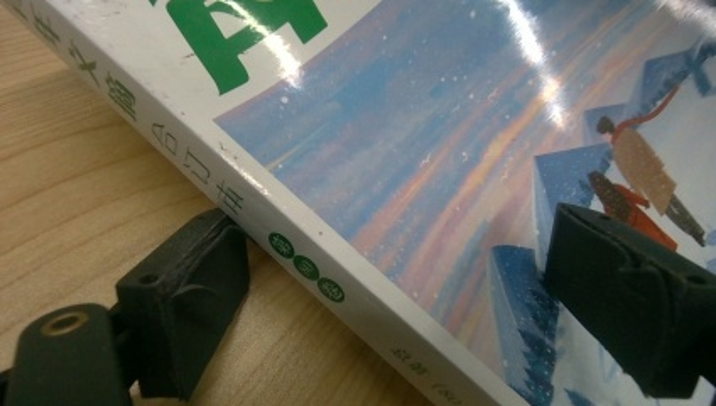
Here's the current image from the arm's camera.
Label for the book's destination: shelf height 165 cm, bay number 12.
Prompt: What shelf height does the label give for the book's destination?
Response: The label gives a shelf height of 165 cm.

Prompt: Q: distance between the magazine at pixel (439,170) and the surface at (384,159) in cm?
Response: 1.6 centimeters

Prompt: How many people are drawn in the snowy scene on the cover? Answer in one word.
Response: Two

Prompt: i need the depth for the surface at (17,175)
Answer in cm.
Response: 9.5 centimeters

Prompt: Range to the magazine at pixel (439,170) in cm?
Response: 9.8 centimeters

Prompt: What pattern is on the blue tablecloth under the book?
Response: There is no blue tablecloth; the book is on a light wood-grain surface.

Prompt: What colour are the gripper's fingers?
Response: Black

